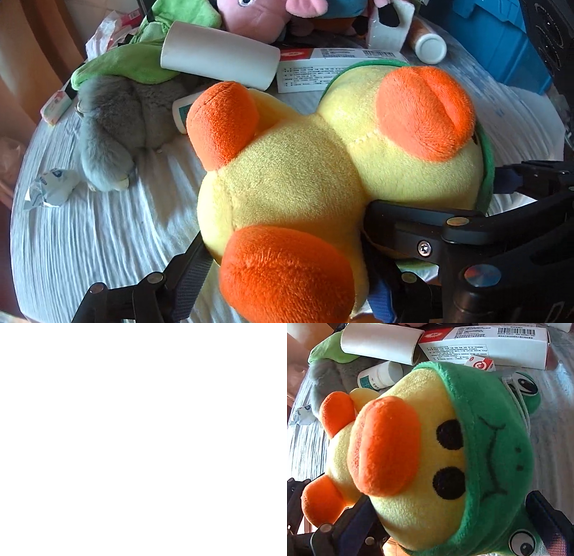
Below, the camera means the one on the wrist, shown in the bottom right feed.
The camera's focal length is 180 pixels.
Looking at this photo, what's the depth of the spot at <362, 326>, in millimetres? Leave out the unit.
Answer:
167
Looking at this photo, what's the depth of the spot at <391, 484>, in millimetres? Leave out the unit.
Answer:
69
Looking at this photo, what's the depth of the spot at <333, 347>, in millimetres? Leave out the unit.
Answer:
202
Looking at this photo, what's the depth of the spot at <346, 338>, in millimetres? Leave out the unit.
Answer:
168
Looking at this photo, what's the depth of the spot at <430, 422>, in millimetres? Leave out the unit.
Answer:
72
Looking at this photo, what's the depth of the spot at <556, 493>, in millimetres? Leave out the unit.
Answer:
102
